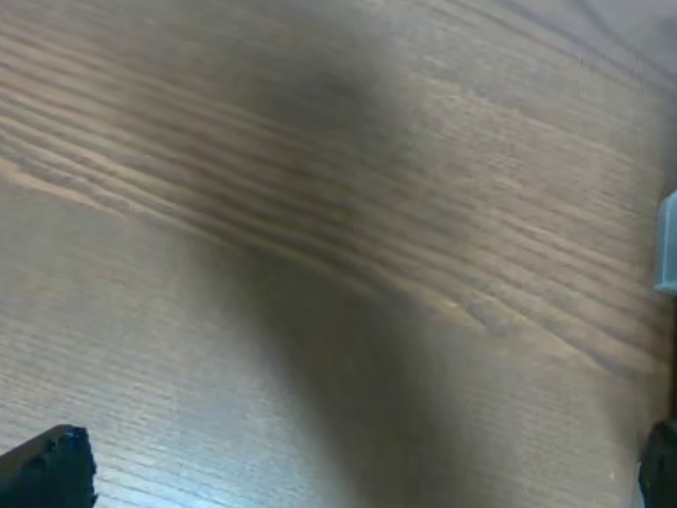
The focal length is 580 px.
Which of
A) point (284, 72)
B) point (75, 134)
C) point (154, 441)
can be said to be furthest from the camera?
point (284, 72)

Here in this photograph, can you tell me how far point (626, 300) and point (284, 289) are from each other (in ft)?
0.680

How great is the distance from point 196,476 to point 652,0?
1.426 ft

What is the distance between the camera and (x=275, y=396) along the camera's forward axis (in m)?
0.298

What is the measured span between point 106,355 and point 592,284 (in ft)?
0.907

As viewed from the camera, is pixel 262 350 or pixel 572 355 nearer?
pixel 262 350

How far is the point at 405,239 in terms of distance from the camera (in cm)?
33.1

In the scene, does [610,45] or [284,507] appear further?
[610,45]

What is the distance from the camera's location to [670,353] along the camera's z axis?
343mm

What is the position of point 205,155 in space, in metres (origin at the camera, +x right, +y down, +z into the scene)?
(-0.073, -0.054, 0.323)

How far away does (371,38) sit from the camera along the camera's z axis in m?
0.360

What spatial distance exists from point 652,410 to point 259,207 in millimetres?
257

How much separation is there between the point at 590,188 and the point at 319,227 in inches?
6.93

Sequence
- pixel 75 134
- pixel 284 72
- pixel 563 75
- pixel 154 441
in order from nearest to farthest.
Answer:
pixel 154 441, pixel 75 134, pixel 284 72, pixel 563 75

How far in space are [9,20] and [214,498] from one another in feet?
0.917

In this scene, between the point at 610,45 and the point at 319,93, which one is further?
the point at 610,45

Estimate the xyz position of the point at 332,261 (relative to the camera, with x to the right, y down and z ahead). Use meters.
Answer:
(-0.003, 0.004, 0.321)

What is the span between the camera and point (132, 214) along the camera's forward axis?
0.308 m

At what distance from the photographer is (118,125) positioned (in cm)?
31.9

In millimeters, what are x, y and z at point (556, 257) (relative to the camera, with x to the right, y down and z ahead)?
(132, 2, 345)

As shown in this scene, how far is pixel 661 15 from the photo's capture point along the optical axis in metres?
0.407

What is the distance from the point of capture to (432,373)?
1.035 ft

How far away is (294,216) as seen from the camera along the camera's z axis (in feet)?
1.061
